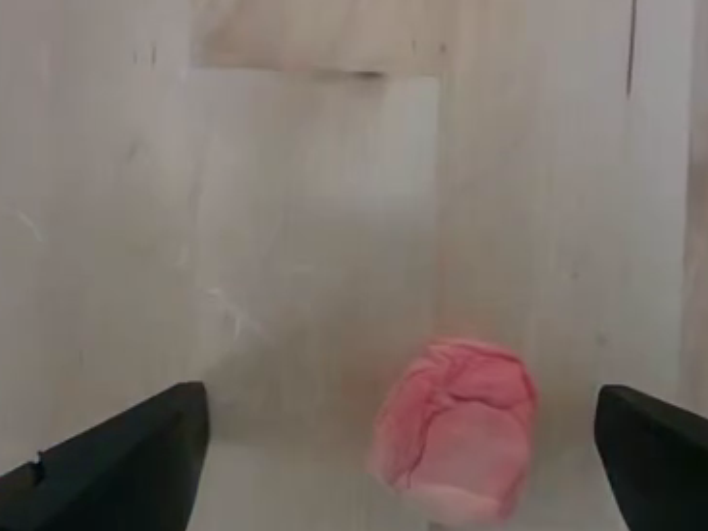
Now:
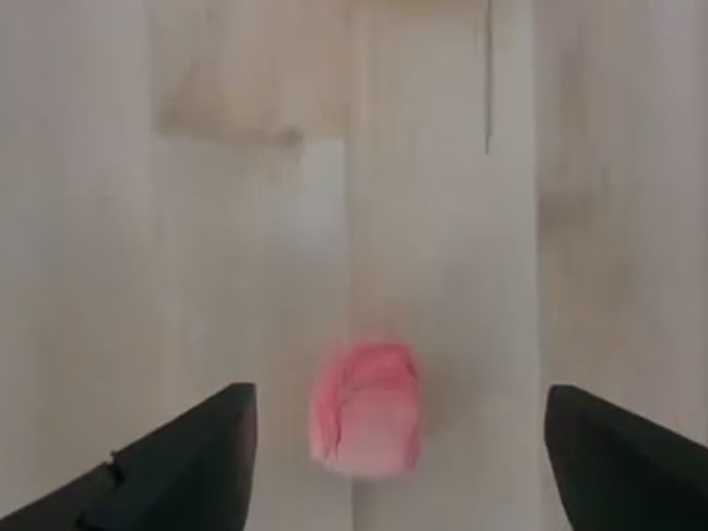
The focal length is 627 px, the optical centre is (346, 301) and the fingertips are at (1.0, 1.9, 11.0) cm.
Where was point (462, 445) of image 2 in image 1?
[579, 492]
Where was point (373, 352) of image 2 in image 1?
[469, 356]
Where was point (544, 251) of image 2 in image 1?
[695, 238]
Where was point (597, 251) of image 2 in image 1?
out of view
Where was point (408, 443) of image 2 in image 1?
[508, 480]
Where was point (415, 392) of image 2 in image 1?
[523, 416]
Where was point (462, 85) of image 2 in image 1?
[599, 9]
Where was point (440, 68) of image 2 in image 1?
out of view
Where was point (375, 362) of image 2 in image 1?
[472, 369]
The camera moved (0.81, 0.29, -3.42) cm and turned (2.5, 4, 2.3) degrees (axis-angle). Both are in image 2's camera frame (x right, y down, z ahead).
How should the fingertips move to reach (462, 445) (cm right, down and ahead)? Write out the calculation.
Match in image 1: (579, 492)
Lens distortion: small
Without the rotation = (579, 492) rotated by (-2.5, -4, -2.3) degrees = (541, 509)
Disparity in x = 541 - 462 = 79 px
Pixels from centre = 541 - 346 = 195 px
Depth = (focal length * move right - pixels from centre * move ahead) / disparity = (627 * 0.81 - 195 * (-3.42)) / 79 = (507.87 - (-666.9)) / 79 = 1174.77 / 79 = 14.9 cm
Right of the camera = (x - centre x) * depth / focal length = (462 - 346) * 14.9 / 627 = 2.8 cm
Down from the camera = (y - centre y) * depth / focal length = (445 - 301) * 14.9 / 627 = 3.4 cm
From the fingertips = (right, down, depth) - fingertips = (2.8, 3.4, 14.9) - (1.0, 1.9, 11.0) = (1.8, 1.5, 3.9) cm
Between the fingers? no
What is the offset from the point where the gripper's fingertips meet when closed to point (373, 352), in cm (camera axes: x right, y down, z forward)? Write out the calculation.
Match in image 1: (469, 356)
Lens distortion: small
Without the rotation = (469, 356) rotated by (-2.5, -4, -2.3) degrees = (427, 379)
Disparity in x = 427 - 373 = 54 px
Pixels from centre = 427 - 346 = 81 px
Depth = (focal length * move right - pixels from centre * move ahead) / disparity = (627 * 0.81 - 81 * (-3.42)) / 54 = (507.87 - (-277.02)) / 54 = 784.89 / 54 = 14.5 cm
Right of the camera = (x - centre x) * depth / focal length = (373 - 346) * 14.5 / 627 = 0.6 cm
Down from the camera = (y - centre y) * depth / focal length = (352 - 301) * 14.5 / 627 = 1.2 cm
From the fingertips = (right, down, depth) - fingertips = (0.6, 1.2, 14.5) - (1.0, 1.9, 11.0) = (-0.4, -0.7, 3.5) cm
Between the fingers? no
